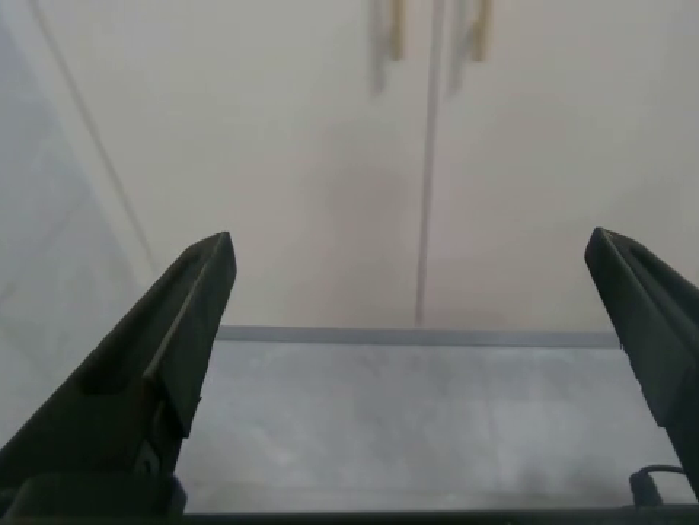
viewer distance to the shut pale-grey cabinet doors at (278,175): 23.3 inches.
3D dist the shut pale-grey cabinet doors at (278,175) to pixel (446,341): 17.7 inches.
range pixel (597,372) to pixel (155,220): 29.9 inches.
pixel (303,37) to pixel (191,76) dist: 5.2 inches.
